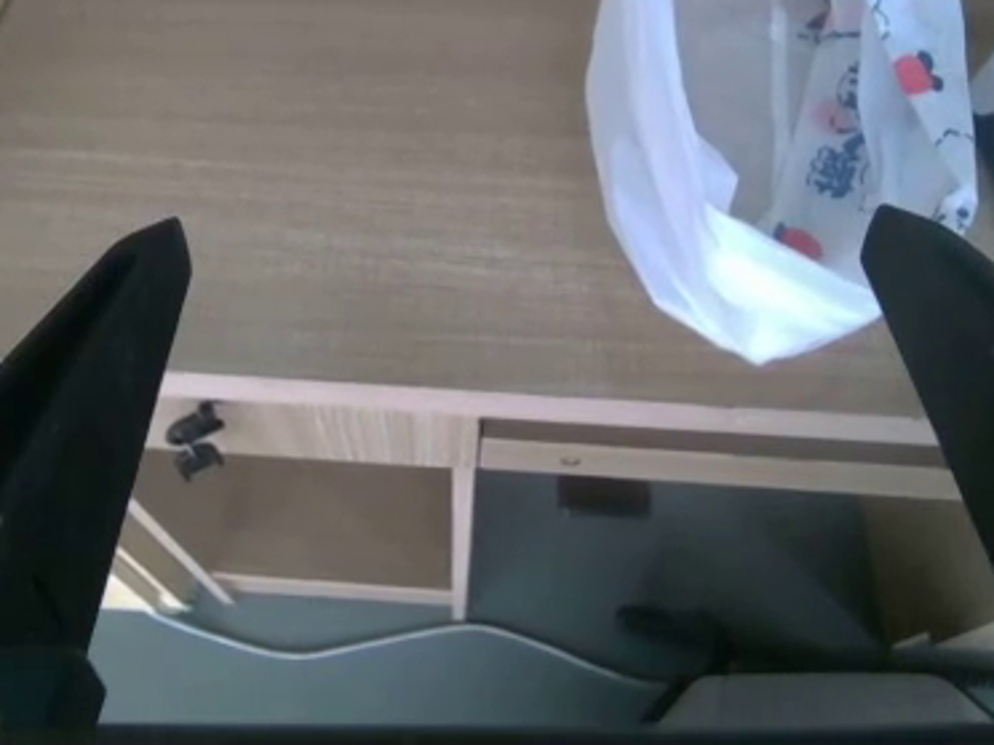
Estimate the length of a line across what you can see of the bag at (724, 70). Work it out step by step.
Physical size ≈ 19.6 cm
Edge pixels: (588, 83), (963, 49)
Apparent size = √((963 − 588)² + (83 − 49)²) = 377 px
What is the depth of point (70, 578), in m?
0.094
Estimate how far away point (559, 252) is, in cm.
47.1
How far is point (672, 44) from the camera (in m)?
0.392
